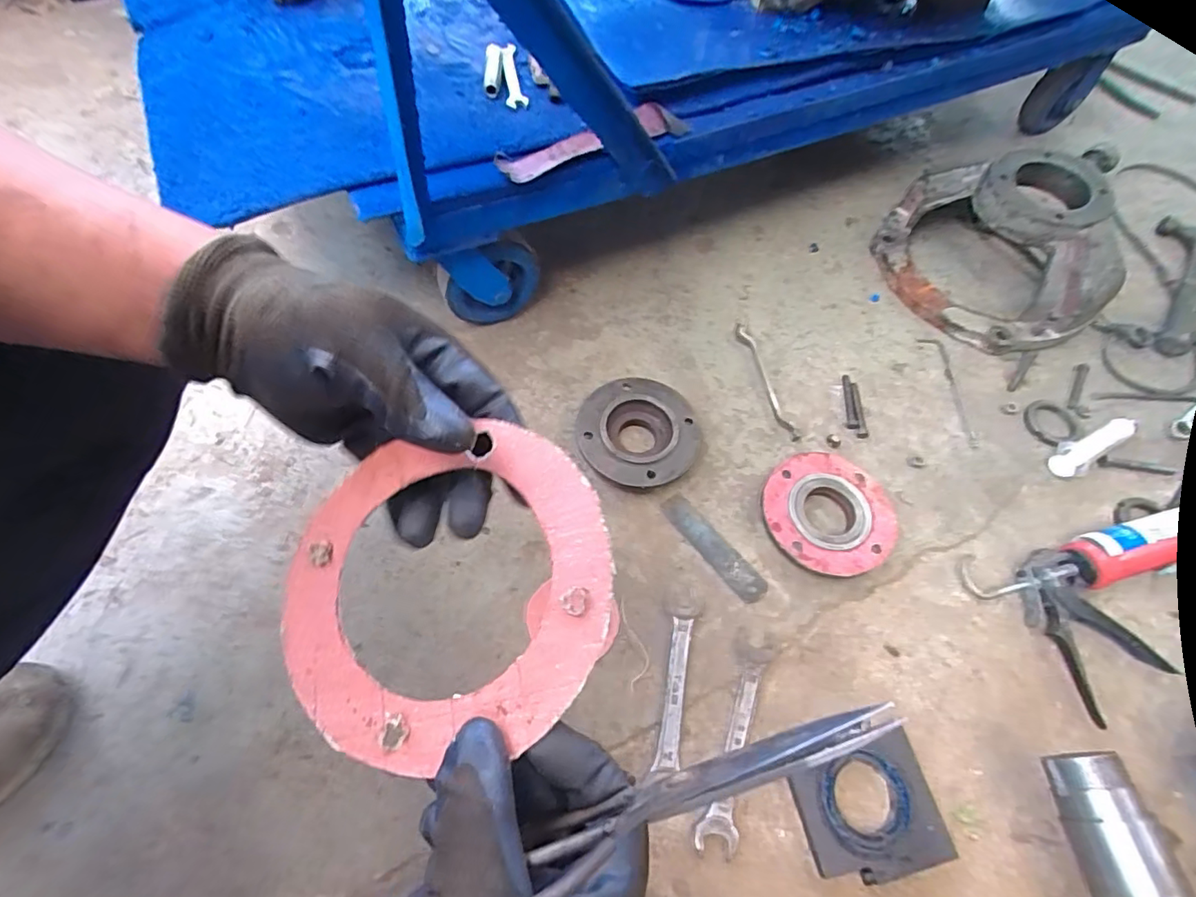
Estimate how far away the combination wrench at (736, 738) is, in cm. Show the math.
Edge pixels: (744, 636), (702, 852)
True size parallel to the image plane: about 22.0 cm
Size in the image = sqrt((744 - 702)^2 + (852 - 636)^2) = 220 px
Focal length: about 550 px
Distance = focal length * true size / size in the image = 550 * 22.0 / 220 = 55.0 cm
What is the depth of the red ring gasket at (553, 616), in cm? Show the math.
Edge pixels: (420, 446), (423, 781)
True size parallel to the image plane: about 14.9 cm
Size in the image = sqrt((423 - 420)^2 + (781 - 446)^2) = 335 px
Distance = focal length * true size / size in the image = 550 * 14.9 / 335 = 24.5 cm
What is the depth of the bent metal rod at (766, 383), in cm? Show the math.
Edge pixels: (736, 323), (795, 441)
True size parallel to the image plane: about 18.5 cm
Size in the image = sqrt((795 - 736)^2 + (441 - 323)^2) = 132 px
Distance = focal length * true size / size in the image = 550 * 18.5 / 132 = 77.1 cm
